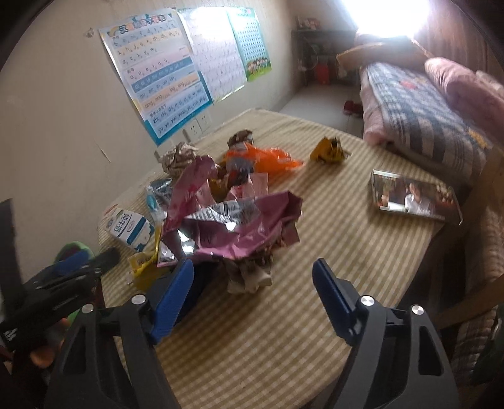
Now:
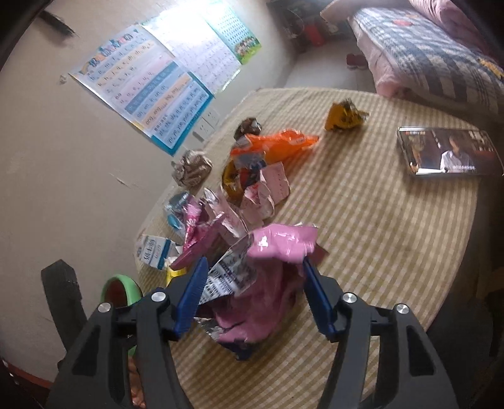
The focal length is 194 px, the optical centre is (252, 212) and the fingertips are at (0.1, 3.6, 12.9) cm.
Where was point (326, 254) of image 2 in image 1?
[290, 256]
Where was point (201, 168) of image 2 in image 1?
[189, 161]
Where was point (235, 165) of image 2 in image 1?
[226, 166]
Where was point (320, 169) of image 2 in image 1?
[298, 188]
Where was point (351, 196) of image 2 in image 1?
[320, 215]
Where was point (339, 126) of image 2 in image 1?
[323, 158]
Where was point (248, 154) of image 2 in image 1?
[242, 158]
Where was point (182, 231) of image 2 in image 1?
[157, 213]
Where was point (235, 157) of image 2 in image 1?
[229, 158]
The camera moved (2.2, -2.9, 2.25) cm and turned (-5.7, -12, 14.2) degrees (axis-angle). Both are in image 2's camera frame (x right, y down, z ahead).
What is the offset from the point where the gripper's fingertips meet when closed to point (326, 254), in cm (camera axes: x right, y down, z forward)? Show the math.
In image 1: (290, 256)
Lens distortion: small
With the camera's turn undone = (290, 256) rotated by (5.7, 12, -14.2) degrees = (341, 222)
Shift in y = 222 - 254 = -32 px
Pixels from centre = 222 - 212 = 10 px
Depth = (focal length * move down - pixels from centre * move ahead) / shift = (194 * (-2.9) - 10 * 2.25) / (-32) = (-562.6 - 22.5) / (-32) = -585.1 / (-32) = 18.3 cm
Right of the camera ~ 7.5 cm
Down from the camera ~ 4.2 cm
Offset = (right, down, depth) - fingertips = (7.5, 4.2, 18.3) - (0.1, 3.6, 12.9) = (7.4, 0.6, 5.4) cm
Between the fingers? no
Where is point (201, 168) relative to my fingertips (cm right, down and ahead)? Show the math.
In image 1: (189, 161)
Lens distortion: too large to triangulate
Estimated depth ~ 35.0 cm
Right of the camera ~ -9.7 cm
Down from the camera ~ -8.3 cm
Offset = (right, down, depth) - fingertips = (-9.7, -8.3, 35.0) - (0.1, 3.6, 12.9) = (-9.8, -11.9, 22.1) cm
Between the fingers? no
